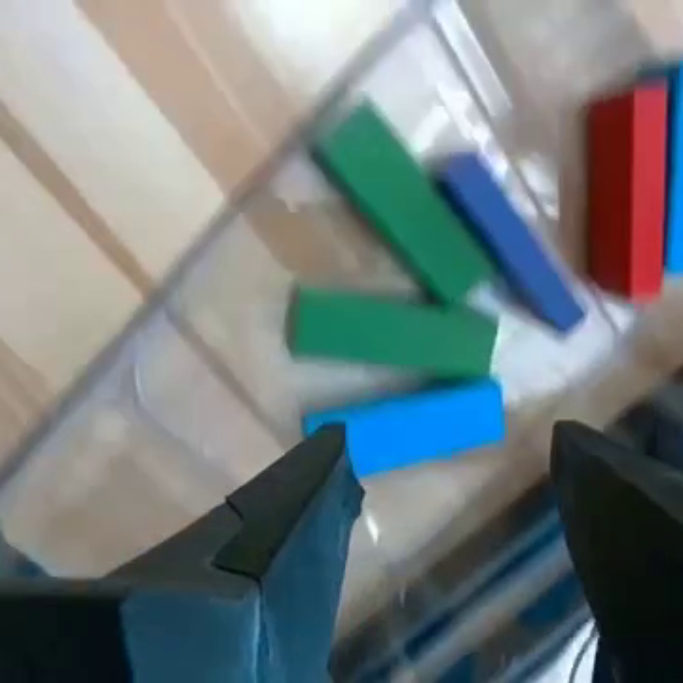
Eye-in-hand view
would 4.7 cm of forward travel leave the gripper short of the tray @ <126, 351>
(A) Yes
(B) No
A
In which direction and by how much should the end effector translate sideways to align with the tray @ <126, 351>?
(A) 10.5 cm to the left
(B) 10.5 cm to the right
A
